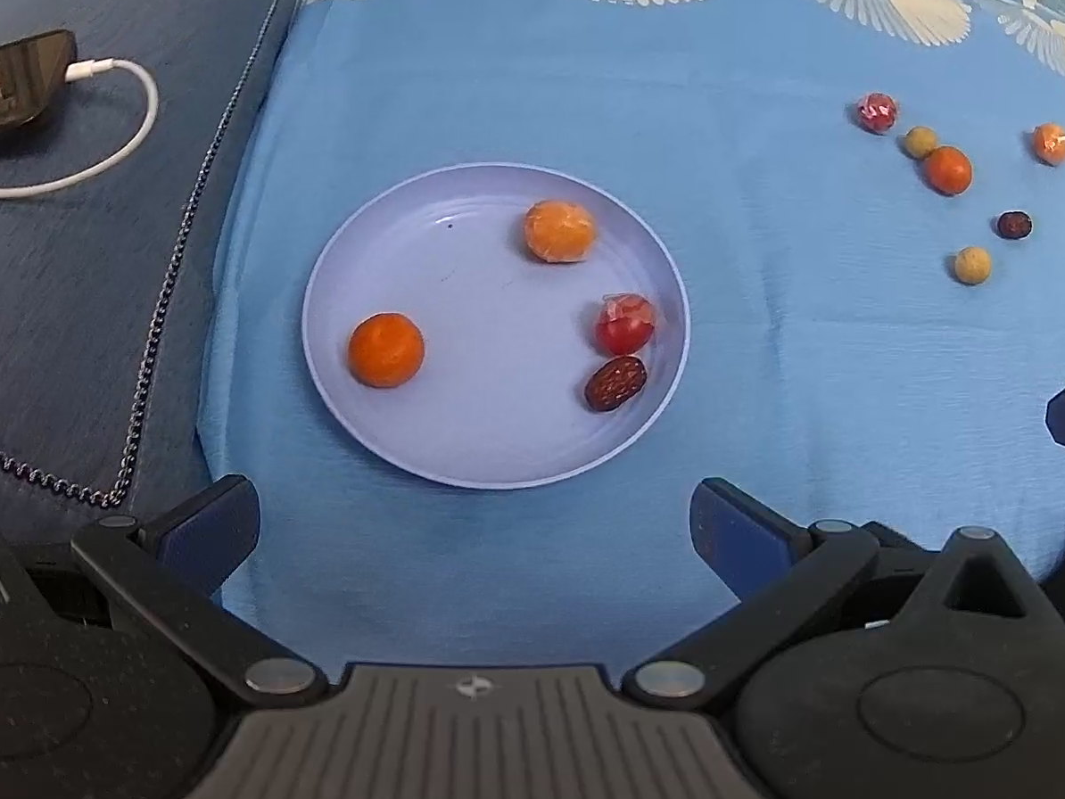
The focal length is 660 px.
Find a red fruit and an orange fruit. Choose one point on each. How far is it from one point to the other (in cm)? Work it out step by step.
Red fruit: at (624, 327), depth ≈ 33.1 cm
Orange fruit: at (387, 343), depth ≈ 31.9 cm
Offset across the image ≈ 11.8 cm
Depth offset = 33.1 - 31.9 = 1.2 cm
Total distance = √(offset across the image² + depth offset²) = √(11.8² + 1.2²) = 11.9 cm
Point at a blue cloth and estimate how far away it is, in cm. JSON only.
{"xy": [857, 384], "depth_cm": 33.0}
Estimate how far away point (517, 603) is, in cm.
28.1
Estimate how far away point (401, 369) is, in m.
0.321
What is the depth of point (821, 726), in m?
0.048
